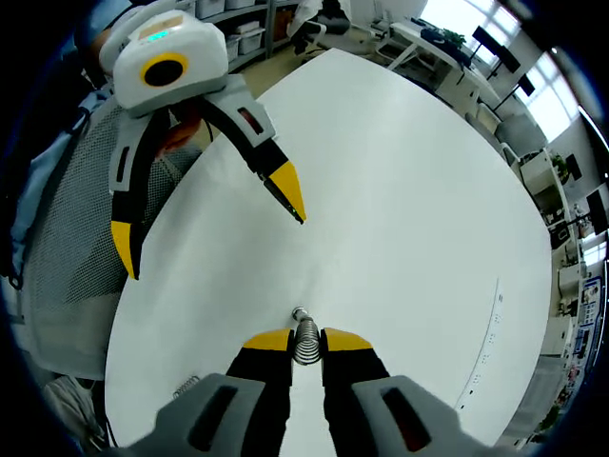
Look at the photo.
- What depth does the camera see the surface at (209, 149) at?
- roughly 25.1 cm
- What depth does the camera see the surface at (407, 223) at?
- roughly 26.3 cm
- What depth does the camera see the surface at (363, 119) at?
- roughly 30.8 cm
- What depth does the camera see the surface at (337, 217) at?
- roughly 24.9 cm
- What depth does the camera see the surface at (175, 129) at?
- roughly 13.2 cm
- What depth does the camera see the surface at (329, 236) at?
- roughly 24.1 cm
